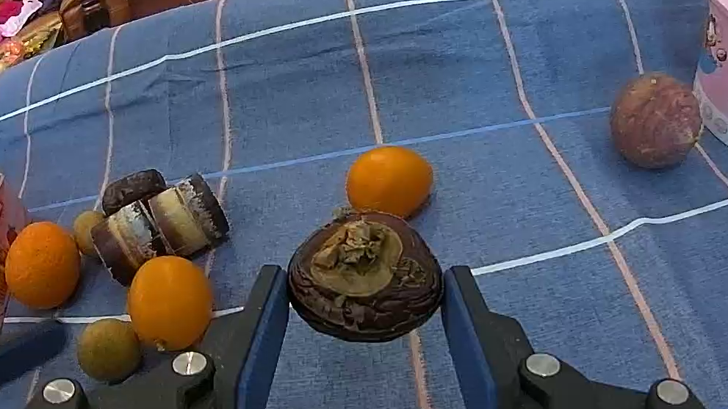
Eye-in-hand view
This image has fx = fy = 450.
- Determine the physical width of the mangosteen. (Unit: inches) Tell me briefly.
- Approximately 1.4 in.
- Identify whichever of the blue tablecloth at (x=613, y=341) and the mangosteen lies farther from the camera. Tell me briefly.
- Probably the blue tablecloth.
